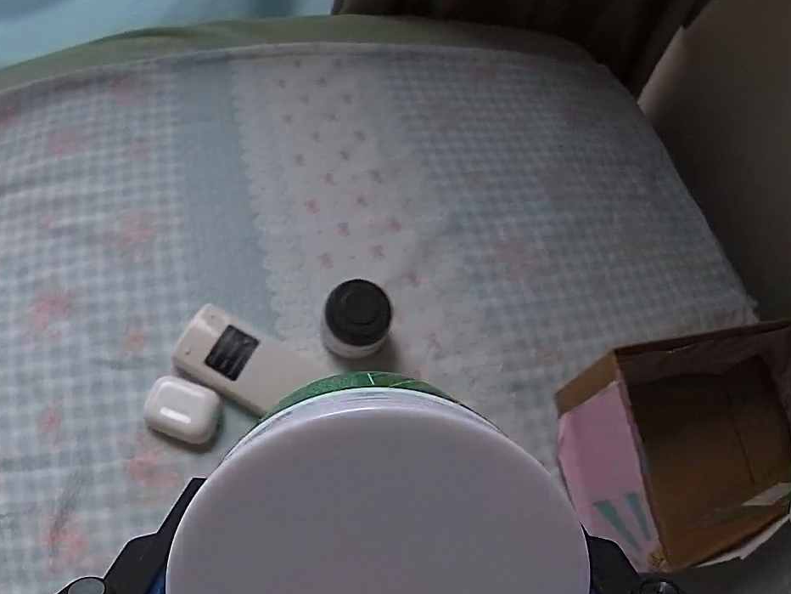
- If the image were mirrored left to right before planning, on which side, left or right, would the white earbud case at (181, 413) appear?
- Right.
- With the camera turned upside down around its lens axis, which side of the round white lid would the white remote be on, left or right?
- Right.
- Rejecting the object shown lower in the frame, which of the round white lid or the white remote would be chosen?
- The white remote.
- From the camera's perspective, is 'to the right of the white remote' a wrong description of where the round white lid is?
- No.
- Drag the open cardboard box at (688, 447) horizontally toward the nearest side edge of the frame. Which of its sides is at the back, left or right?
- Left.
